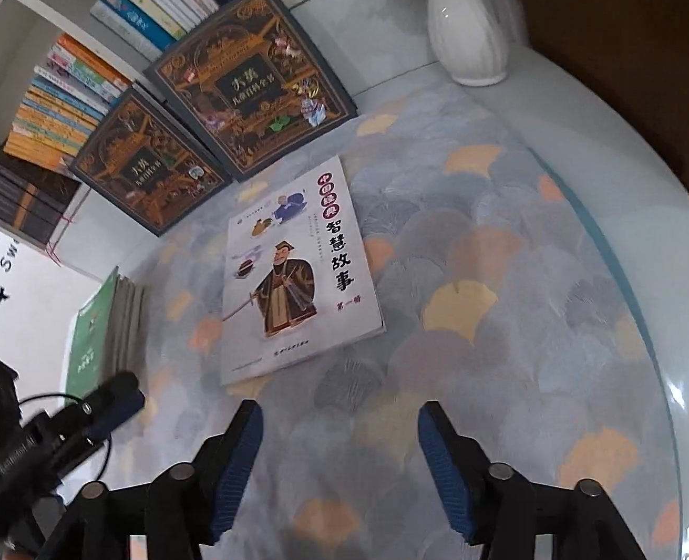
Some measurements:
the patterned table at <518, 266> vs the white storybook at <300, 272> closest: the patterned table
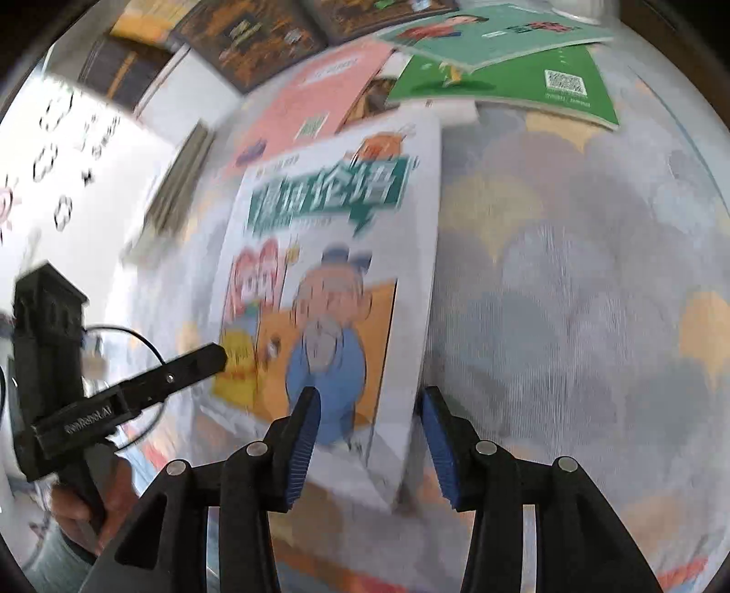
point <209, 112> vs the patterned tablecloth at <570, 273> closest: the patterned tablecloth at <570, 273>
